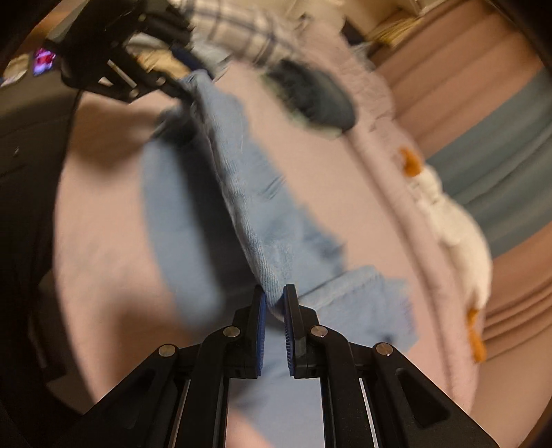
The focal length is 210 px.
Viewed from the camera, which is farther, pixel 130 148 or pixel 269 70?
pixel 269 70

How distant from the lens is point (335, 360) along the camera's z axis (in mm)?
62

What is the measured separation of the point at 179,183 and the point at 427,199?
680mm

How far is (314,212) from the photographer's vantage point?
0.279 meters

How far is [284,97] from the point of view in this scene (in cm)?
42.1

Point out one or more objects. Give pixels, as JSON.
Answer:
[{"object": "pants", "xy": [262, 221]}]

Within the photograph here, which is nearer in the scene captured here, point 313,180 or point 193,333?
point 193,333

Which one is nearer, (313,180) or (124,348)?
(124,348)

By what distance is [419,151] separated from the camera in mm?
872

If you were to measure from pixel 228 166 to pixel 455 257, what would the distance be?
644 millimetres

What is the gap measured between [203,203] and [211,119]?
0.087m

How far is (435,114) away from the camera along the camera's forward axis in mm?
743

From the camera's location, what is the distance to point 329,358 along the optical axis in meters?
0.063

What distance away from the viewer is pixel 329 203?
31.5 cm

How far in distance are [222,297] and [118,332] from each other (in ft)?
0.299

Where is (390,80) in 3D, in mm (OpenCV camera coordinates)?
(667, -884, 868)

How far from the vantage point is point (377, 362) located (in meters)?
0.060

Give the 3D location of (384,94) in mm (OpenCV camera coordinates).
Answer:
(539, -679, 785)
